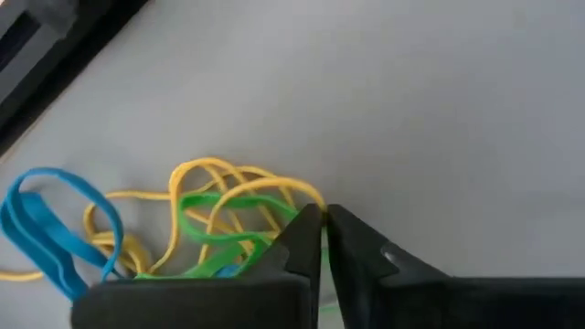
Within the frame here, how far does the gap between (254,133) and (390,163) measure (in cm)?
5.3

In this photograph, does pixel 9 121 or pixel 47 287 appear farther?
pixel 47 287

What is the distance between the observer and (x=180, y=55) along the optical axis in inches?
4.38

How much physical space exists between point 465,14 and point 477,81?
0.023 m

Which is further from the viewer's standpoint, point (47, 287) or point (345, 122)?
point (47, 287)

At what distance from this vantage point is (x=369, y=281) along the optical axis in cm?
6.0

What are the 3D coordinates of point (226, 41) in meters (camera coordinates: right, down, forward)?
(-0.025, -0.046, 0.108)

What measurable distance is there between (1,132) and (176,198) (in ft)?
0.265

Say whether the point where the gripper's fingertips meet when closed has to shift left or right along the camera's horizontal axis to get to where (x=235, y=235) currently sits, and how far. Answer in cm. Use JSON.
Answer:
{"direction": "left", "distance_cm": 3.4}

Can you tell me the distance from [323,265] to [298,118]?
0.200 ft

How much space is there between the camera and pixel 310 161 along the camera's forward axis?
116 mm

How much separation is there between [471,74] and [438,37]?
0.017 m

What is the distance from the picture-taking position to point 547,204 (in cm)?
10.9

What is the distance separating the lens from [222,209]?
121mm

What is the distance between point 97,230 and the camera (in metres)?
0.133

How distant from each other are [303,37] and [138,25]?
6.3 cm

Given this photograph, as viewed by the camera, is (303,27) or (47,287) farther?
(47,287)

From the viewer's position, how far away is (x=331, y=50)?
105 mm

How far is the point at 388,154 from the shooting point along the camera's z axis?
0.111 m

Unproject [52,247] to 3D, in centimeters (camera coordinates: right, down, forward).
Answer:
(-10.4, 3.4, 12.5)

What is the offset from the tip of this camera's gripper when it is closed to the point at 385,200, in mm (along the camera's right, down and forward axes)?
(25, -6, 6)

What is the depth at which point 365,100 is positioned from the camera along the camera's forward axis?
0.108m

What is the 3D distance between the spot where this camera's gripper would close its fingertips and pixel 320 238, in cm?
2.9

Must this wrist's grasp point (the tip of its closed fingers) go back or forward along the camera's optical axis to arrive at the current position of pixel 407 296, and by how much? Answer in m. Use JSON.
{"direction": "back", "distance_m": 0.065}

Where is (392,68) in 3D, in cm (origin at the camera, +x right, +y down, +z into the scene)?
(3.4, -3.5, 10.4)
